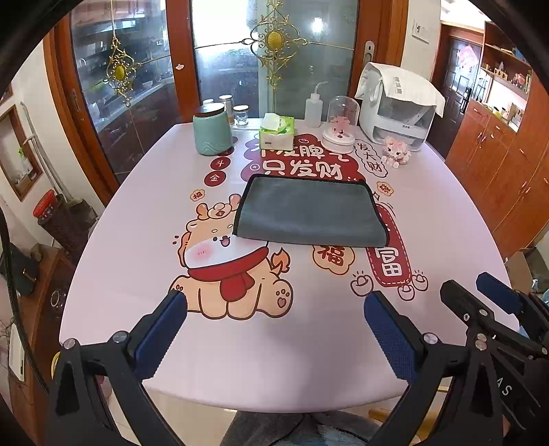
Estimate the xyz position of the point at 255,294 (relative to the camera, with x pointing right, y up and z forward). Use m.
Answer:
(-0.028, -0.098, 0.325)

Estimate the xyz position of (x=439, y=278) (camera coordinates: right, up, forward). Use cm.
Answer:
(34.7, -9.6, 33.1)

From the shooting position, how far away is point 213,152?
0.56 metres

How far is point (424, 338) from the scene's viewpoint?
0.203ft

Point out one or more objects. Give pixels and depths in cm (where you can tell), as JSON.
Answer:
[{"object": "green jar", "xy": [210, 132], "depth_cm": 51.0}, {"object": "glass dome", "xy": [341, 124]}, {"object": "table", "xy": [428, 219], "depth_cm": 43.1}, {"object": "tissue pack", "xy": [277, 132], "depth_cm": 54.3}, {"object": "pink toy", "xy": [396, 151], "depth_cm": 52.9}, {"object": "white appliance", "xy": [398, 113], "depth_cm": 55.1}]

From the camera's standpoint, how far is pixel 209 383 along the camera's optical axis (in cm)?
23.5

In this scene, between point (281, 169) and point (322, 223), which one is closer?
point (322, 223)

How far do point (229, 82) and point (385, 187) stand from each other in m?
0.68

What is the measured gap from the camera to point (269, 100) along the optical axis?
0.74 m

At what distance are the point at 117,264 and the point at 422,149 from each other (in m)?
1.10

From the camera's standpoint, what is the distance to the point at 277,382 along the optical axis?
240 millimetres

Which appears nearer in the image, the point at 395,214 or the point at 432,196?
the point at 395,214

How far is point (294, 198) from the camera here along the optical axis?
0.44m

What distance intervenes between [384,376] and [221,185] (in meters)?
0.51

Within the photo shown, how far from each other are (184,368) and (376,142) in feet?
2.73

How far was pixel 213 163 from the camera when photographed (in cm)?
54.6

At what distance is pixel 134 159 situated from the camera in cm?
97.2

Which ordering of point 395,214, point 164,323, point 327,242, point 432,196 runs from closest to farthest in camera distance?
point 164,323
point 327,242
point 395,214
point 432,196
